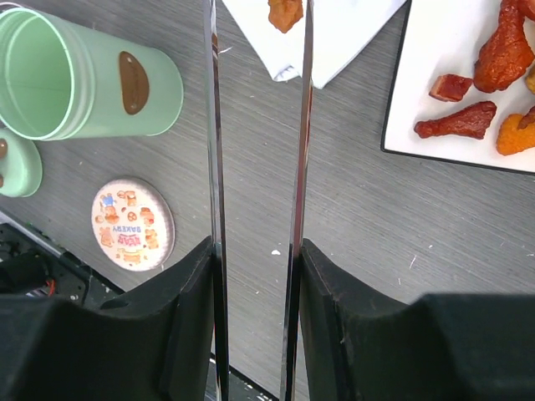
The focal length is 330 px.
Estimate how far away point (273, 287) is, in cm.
41.3
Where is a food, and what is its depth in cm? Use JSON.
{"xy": [450, 88], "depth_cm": 26.8}
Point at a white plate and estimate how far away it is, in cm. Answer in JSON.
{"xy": [446, 32], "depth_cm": 28.3}
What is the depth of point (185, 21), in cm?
37.4
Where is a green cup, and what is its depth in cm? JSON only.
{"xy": [75, 81], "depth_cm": 25.4}
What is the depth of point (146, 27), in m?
0.393
